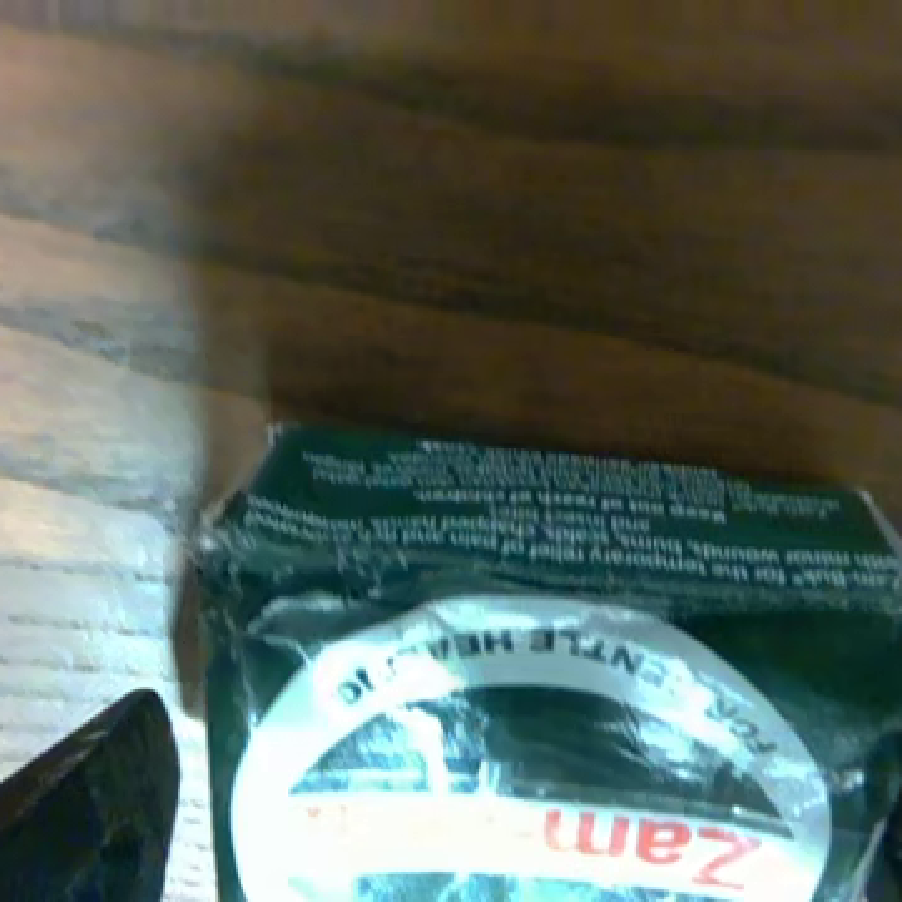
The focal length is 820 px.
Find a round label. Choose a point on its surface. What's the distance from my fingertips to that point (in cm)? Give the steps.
Where the fingertips would meet: at (474, 746), depth ≈ 9.5 cm
Round label: at (319, 838), depth ≈ 7.5 cm
Ahead = object depth - fingertip depth = 7.5 - 9.5 = -2.0 cm
Right of the fingertips ≈ -1.4 cm
Down from the fingertips ≈ 0.1 cm
Total distance = √(ahead² + right² + down²) = √((-2.0)² + (-1.4)² + 0.1²) = 2.4 cm
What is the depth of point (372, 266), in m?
0.083
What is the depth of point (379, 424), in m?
0.089
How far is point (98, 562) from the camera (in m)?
0.097
